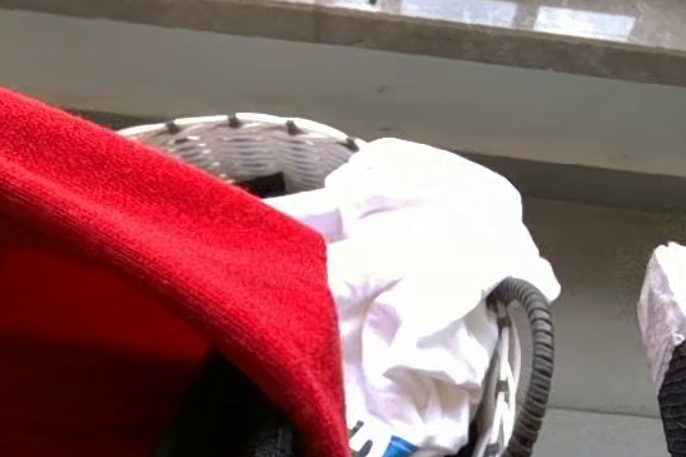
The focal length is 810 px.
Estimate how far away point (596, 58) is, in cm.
67.5
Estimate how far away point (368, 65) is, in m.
0.717
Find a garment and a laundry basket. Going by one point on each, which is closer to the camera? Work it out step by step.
Garment: at (412, 210), depth ≈ 48.7 cm
Laundry basket: at (273, 154), depth ≈ 55.7 cm
Compare the depths: 48.7 < 55.7
Closer: garment
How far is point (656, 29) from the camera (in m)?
0.666
